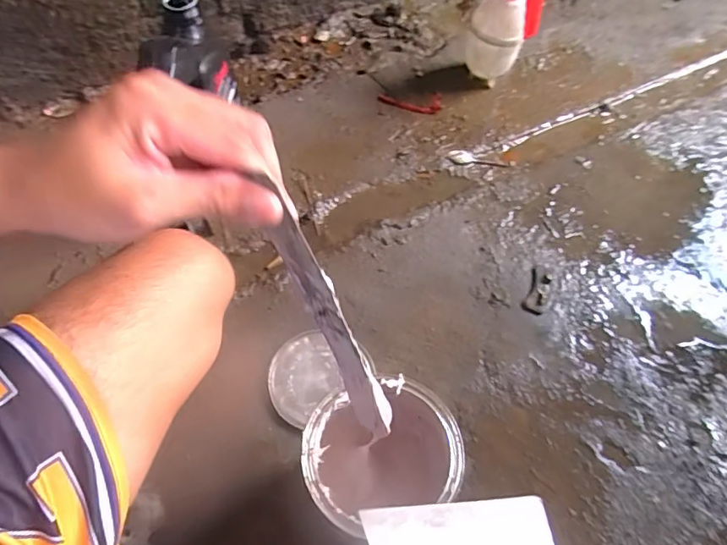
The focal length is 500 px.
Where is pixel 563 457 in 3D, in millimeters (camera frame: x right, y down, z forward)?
(283, 261, 709)

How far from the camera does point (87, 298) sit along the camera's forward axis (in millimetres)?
447

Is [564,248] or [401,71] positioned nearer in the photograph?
[564,248]

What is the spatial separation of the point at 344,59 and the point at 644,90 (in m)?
0.650

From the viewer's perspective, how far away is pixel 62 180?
21.9 centimetres

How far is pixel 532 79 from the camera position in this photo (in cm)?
107.7

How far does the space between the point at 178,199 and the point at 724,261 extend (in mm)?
950

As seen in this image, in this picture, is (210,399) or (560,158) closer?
(210,399)

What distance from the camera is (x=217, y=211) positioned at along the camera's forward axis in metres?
0.242

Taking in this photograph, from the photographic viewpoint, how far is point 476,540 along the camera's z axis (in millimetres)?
362

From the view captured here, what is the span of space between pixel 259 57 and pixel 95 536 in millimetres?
988

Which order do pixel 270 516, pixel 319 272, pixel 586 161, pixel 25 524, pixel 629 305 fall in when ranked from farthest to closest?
pixel 586 161 → pixel 629 305 → pixel 270 516 → pixel 25 524 → pixel 319 272

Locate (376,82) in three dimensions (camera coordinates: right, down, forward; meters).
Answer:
(0.028, -0.401, 1.060)

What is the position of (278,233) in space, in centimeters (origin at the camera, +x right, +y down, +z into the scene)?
(-4.7, -2.2, 28.0)

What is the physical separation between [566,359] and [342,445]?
1.268 ft

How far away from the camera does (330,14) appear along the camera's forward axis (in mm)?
1173

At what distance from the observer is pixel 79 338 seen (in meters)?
0.427

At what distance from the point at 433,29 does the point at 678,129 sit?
0.573 metres

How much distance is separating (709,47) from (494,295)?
33.14 inches

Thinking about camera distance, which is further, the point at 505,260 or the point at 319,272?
the point at 505,260

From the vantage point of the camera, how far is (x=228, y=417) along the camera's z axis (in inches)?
27.70

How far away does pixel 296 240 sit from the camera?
0.280 meters

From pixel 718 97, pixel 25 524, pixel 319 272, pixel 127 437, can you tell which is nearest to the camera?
pixel 319 272
